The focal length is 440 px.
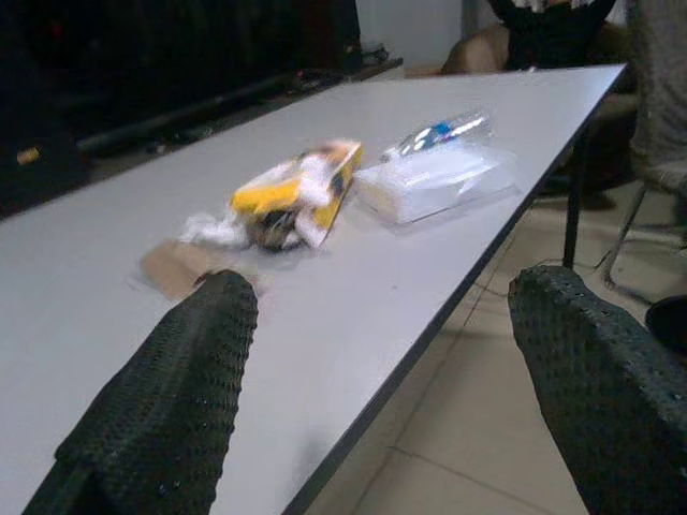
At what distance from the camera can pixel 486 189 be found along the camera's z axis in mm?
434

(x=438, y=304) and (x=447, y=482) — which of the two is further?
(x=447, y=482)

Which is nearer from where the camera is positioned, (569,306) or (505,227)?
(569,306)

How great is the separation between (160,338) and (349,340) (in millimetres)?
228

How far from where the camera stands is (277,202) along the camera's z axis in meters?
0.392

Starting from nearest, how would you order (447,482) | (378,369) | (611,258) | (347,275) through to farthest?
(378,369) → (347,275) → (447,482) → (611,258)

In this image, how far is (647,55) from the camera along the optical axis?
973mm

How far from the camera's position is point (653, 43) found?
3.170ft

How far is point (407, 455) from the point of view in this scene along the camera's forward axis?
3.093 feet

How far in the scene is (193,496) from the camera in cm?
6.8

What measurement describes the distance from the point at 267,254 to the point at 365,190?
12.2cm

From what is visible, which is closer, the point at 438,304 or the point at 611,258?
the point at 438,304

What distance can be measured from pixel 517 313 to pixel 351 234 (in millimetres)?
328

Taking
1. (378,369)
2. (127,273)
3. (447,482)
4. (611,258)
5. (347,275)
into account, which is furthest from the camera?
(611,258)

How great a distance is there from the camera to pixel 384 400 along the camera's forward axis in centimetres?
25.8

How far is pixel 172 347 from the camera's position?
69mm

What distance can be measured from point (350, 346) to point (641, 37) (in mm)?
1095

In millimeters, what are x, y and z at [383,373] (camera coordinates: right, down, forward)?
(23, 69, 262)

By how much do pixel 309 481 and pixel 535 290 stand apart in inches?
6.65

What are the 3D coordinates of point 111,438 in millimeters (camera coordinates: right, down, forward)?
(-30, 23, 55)

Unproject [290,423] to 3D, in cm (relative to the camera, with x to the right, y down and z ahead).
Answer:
(-3.0, 9.1, 24.4)

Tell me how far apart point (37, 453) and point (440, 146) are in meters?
0.455

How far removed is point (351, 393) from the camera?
0.254 meters
